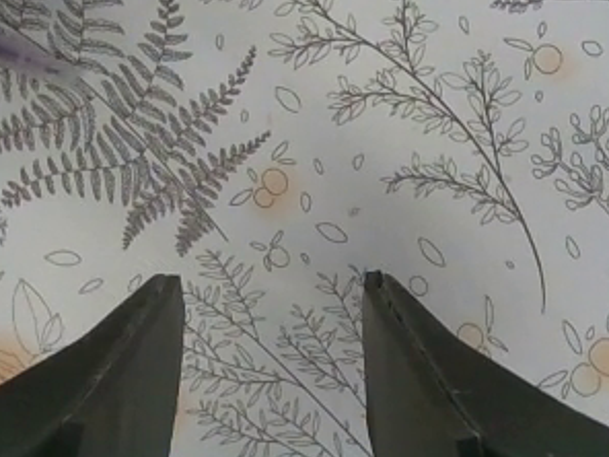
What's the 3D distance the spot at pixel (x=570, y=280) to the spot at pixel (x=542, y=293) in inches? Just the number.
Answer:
0.4
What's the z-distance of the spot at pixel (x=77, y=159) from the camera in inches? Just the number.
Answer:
10.5
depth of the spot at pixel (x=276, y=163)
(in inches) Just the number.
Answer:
10.3
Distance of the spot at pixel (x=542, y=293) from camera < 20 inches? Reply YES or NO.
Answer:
YES
